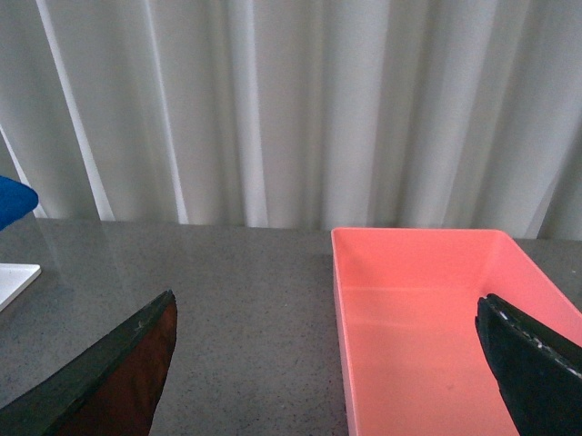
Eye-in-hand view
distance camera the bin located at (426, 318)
Approx. 499 mm

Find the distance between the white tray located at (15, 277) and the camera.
Approx. 568 mm

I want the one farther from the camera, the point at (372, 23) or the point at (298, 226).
The point at (298, 226)

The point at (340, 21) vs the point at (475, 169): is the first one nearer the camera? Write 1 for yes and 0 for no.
1

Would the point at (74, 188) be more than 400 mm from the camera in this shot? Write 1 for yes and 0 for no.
1

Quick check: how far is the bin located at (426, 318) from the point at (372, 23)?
Approx. 427 mm

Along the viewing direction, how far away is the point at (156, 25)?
Approx. 537 mm

